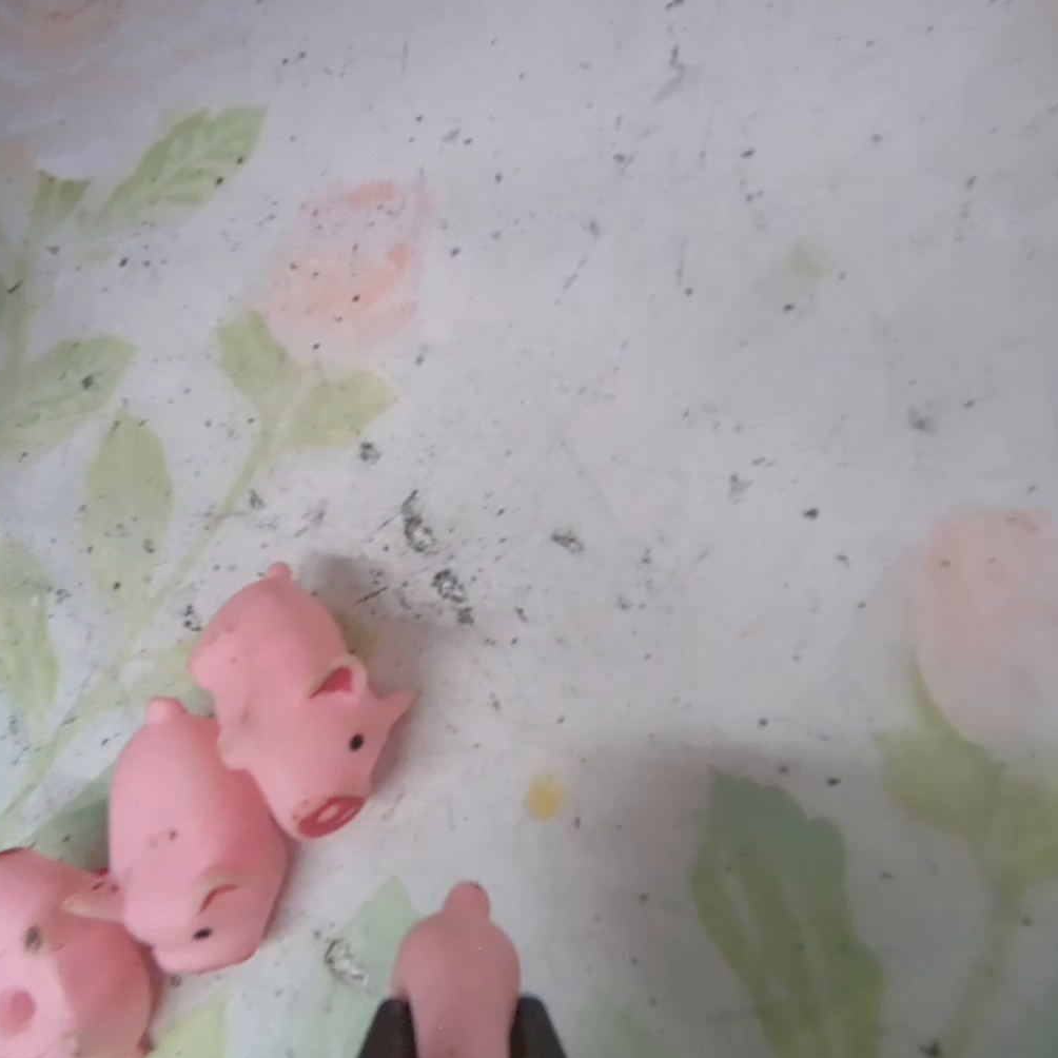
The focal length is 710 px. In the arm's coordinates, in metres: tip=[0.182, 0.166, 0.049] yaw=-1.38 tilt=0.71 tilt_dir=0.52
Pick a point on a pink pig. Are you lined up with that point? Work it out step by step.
Pink pig: pixel (306, 722)
Where the gripper would land, going straight down: (512, 961)
Offset right in the image ≈ -0.031 m
Offset up in the image ≈ 0.041 m
Image right, in the arm's axes = (cos(yaw), sin(yaw)) = (cos(-1.38), sin(-1.38)) = (0.190, -0.982)
Image up, in the arm's axes = (-sin(yaw), cos(yaw)) = (0.982, 0.190)
Move = offset right × image right + offset up × image up = -0.031 × (0.190, -0.982) + 0.041 × (0.982, 0.190) = (0.034, 0.038) m
Goal = tip + move = (0.182, 0.166) + (0.034, 0.038) = (0.216, 0.204) m
Distance to move = √(0.034² + 0.038²) = 0.051 m
Lined up (within 0.02 m)? 0.051 ≥ 0.02, so no
